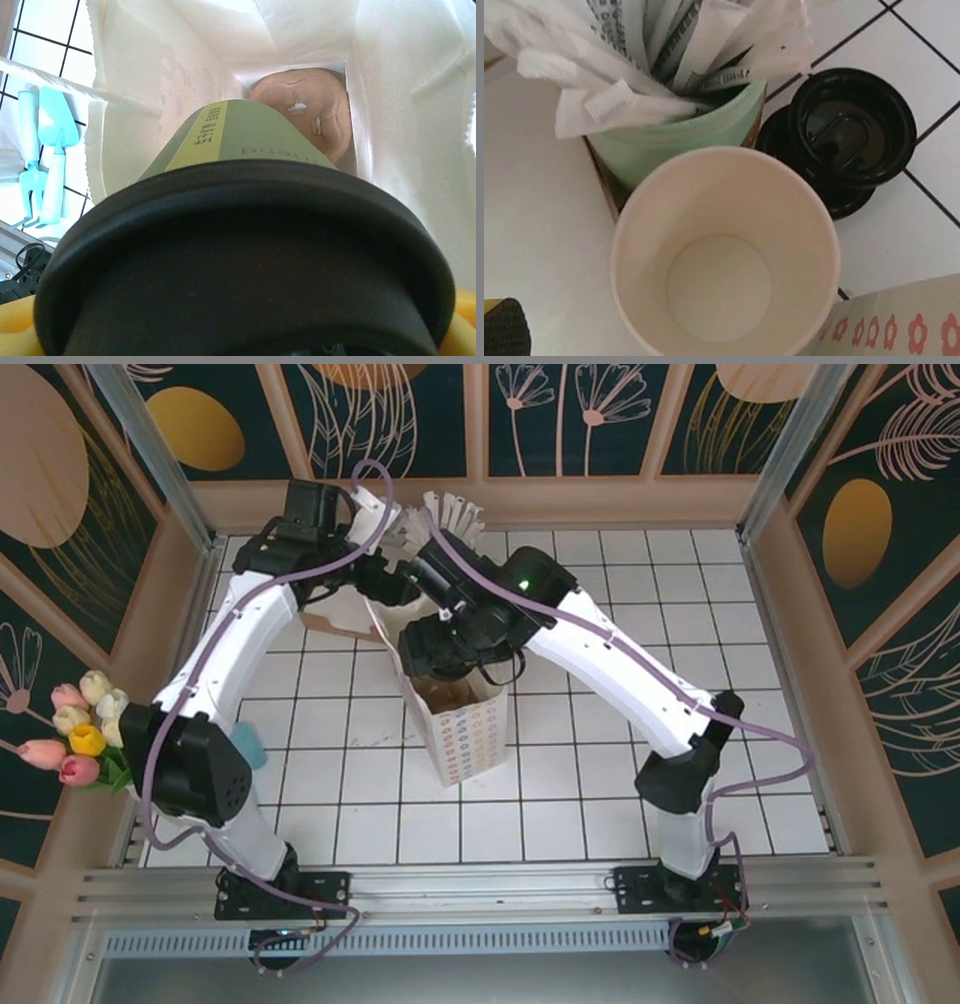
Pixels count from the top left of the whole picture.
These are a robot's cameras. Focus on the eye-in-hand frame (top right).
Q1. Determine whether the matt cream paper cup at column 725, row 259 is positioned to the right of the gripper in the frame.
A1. no

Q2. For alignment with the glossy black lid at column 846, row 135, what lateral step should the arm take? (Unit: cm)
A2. 5.9 cm right

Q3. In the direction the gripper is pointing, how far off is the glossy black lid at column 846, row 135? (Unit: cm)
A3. ~26.0 cm

